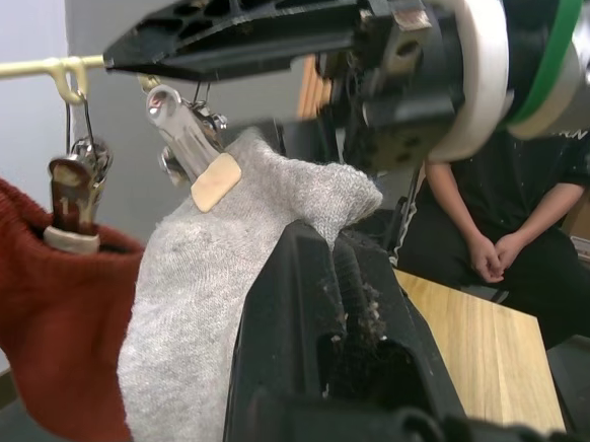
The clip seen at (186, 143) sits 6 inches from the camera.
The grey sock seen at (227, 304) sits 4 inches from the camera.
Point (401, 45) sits 4 inches from the camera.
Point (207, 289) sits 4 inches from the camera.
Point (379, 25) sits 4 inches from the camera.
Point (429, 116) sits 5 inches from the camera.
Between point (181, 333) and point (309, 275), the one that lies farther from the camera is point (181, 333).
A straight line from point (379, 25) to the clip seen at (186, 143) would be 3 inches long.
